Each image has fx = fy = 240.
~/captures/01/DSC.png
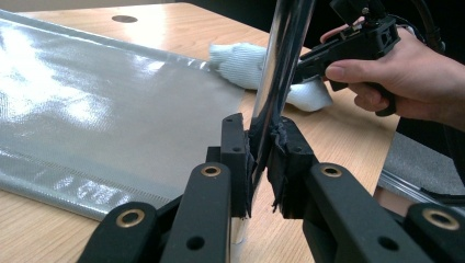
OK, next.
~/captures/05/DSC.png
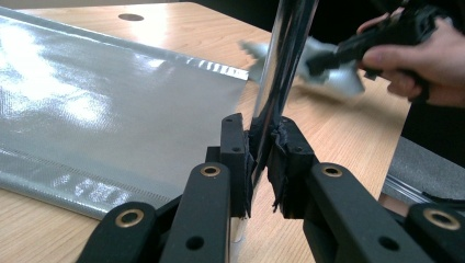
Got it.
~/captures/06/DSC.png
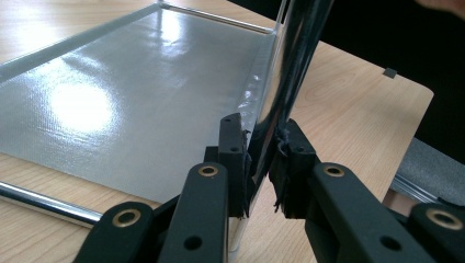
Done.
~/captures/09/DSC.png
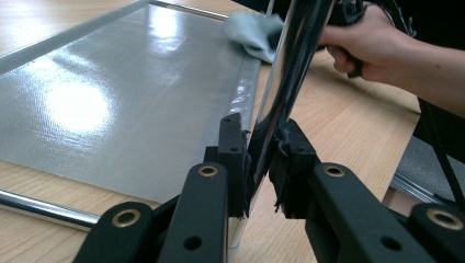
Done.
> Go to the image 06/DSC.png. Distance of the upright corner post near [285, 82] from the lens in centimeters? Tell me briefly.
Maybe 7.6 cm.
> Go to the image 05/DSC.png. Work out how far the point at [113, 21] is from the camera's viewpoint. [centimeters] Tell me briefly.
Estimated at 44.7 cm.
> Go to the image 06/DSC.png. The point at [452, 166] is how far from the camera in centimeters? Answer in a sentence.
It's 140.7 cm away.
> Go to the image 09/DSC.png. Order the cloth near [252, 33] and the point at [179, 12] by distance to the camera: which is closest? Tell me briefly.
Closer: the cloth near [252, 33]
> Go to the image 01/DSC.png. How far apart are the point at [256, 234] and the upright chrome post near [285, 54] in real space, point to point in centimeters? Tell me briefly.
About 13.0 cm apart.
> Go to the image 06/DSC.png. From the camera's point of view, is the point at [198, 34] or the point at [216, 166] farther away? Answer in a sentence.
The point at [198, 34] is the more distant one.
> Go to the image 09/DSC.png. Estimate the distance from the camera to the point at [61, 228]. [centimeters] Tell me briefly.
14.1 cm from the camera.
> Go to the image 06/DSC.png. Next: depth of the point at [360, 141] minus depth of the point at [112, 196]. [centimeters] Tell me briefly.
Around 10.3 cm deeper.
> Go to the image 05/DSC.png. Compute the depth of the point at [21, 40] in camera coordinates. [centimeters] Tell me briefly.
About 32.3 cm from the camera.
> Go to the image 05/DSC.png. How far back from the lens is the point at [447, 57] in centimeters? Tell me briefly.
Approximately 24.9 cm.
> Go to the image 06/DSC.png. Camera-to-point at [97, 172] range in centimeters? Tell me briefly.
Roughly 17.6 cm.
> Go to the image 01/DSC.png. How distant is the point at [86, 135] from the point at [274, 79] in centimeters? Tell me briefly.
Roughly 19.6 cm.
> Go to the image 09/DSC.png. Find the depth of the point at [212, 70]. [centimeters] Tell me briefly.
Somewhere near 32.9 cm.
